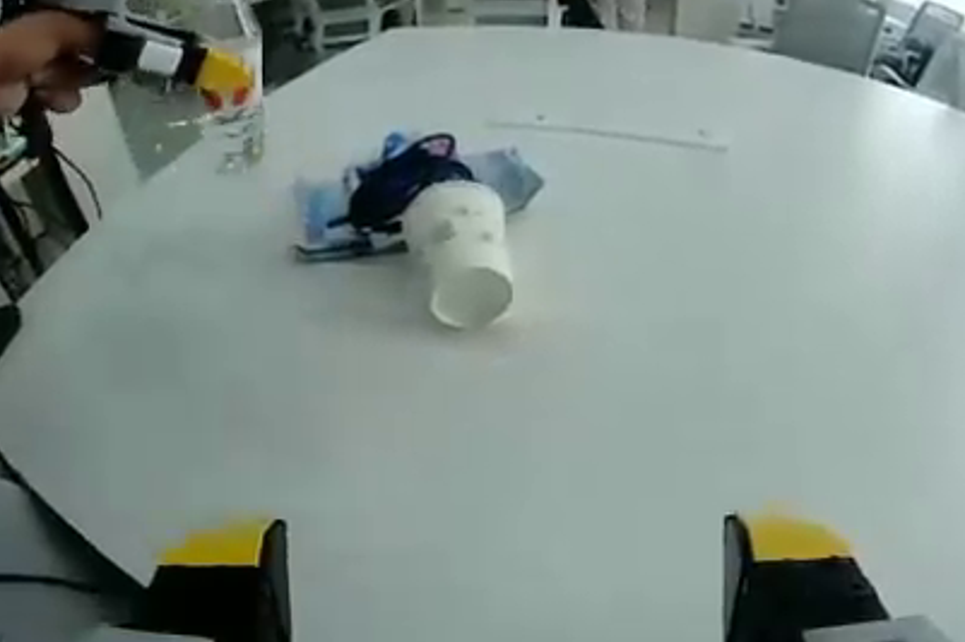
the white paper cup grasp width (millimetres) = 54
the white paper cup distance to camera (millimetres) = 315
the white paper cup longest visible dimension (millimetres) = 97
